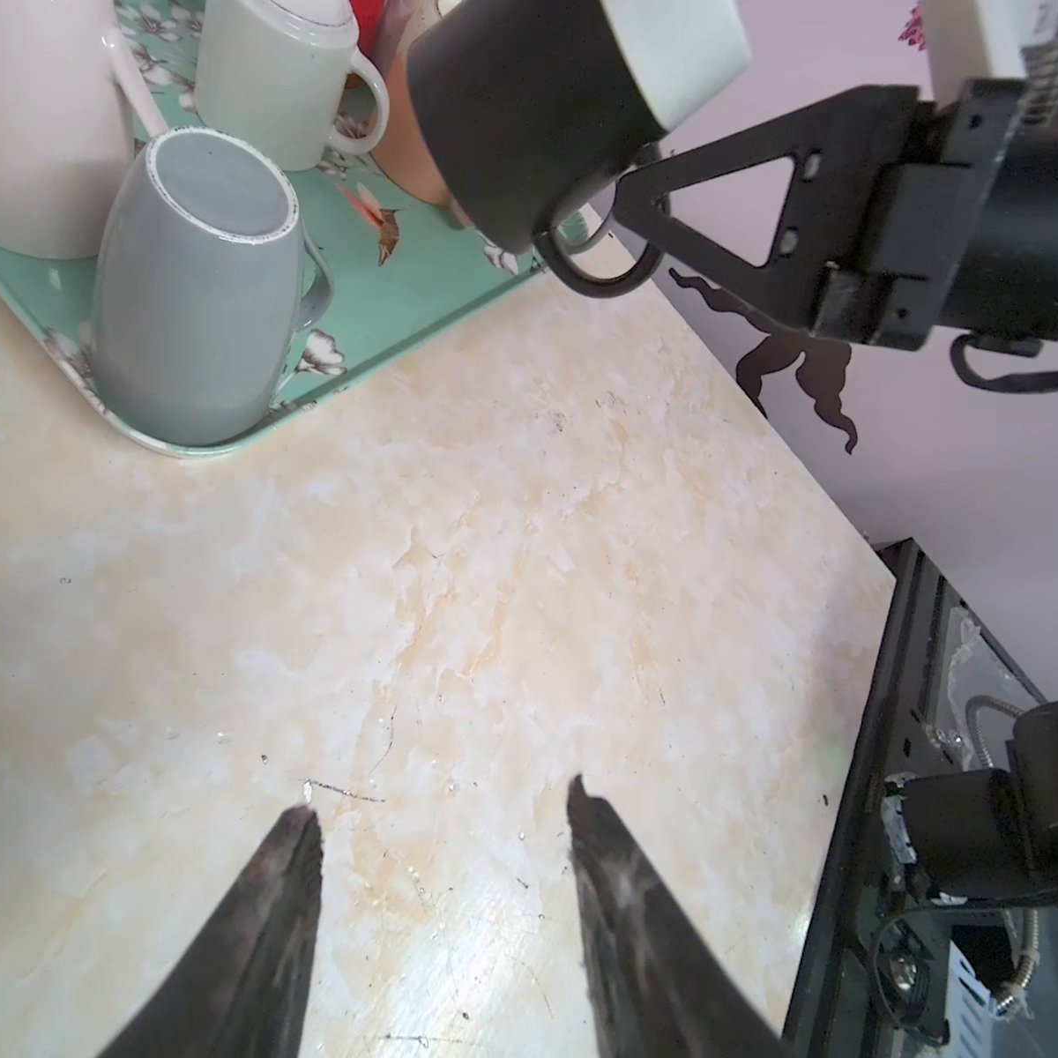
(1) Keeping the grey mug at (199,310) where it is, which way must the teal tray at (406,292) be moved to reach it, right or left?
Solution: Left
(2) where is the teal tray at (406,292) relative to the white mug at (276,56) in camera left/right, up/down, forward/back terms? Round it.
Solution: Right: 7 cm / down: 10 cm / forward: 6 cm
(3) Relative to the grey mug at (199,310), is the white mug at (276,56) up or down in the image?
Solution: Up
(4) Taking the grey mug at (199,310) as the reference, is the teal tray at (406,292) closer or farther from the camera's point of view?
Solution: Farther
